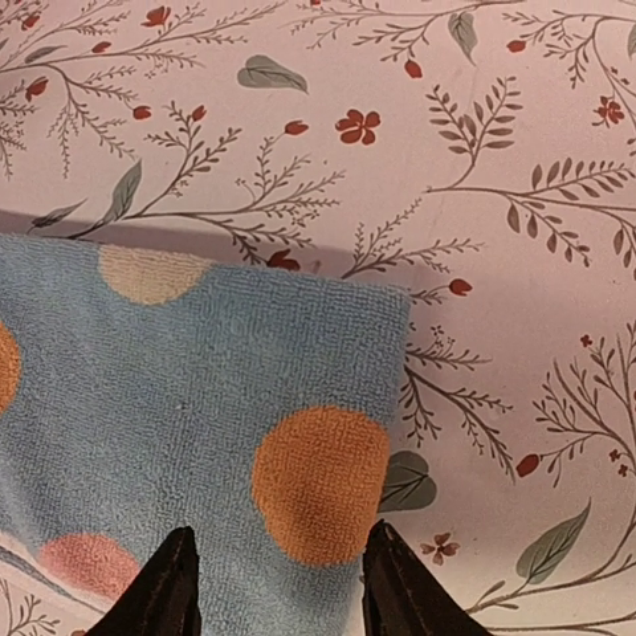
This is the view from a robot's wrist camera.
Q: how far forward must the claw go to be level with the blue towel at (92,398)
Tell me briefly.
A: 50 millimeters along the approach axis.
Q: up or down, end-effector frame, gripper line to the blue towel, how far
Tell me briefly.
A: Moving 5 millimeters up aligns it.
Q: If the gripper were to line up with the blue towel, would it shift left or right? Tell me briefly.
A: I'm going with left.
